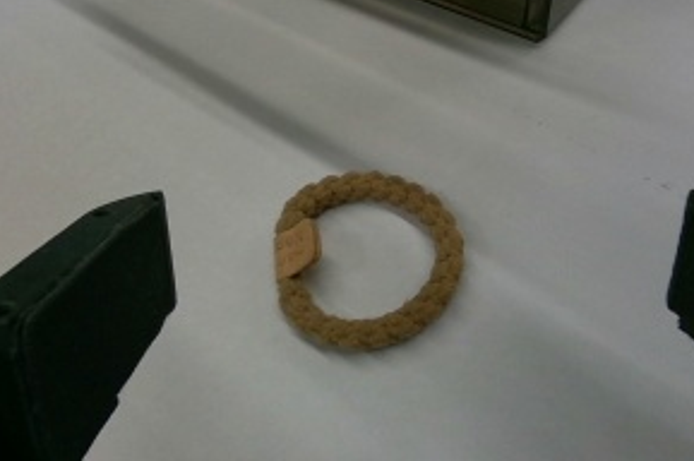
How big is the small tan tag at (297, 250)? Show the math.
True size ≈ 1.4 cm
Edge pixels: (294, 225), (300, 273)
Size in pixels = √((300 − 294)² + (273 − 225)²) = 48 px
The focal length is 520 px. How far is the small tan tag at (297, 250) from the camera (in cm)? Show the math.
Distance = focal length × true size ÷ size in pixels = 520 × 1.4 ÷ 48 = 15.2 cm
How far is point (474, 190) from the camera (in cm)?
16.1
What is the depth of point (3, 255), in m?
0.173
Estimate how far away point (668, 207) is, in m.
0.149
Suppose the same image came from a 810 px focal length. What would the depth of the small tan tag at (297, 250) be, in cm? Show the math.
Distance = focal length × true size ÷ size in pixels = 810 × 1.4 ÷ 48 = 23.6 cm
